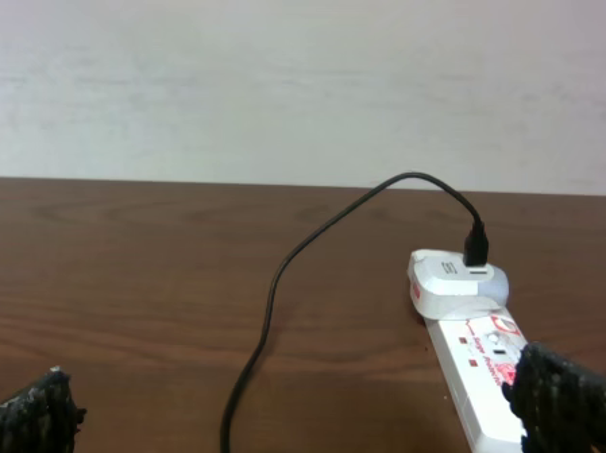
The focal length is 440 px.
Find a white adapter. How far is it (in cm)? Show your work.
Position in the image: (460, 294)
Edges: (442, 369), (523, 337)
Size in pixels = sqrt((523 - 442)^2 + (369 - 337)^2) = 87 px
Real size: about 6.4 cm
Distance = focal length * real size / size in pixels = 440 * 6.4 / 87 = 32.4 cm
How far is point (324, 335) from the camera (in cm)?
35.5
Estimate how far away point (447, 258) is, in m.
0.345
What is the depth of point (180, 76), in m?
0.559
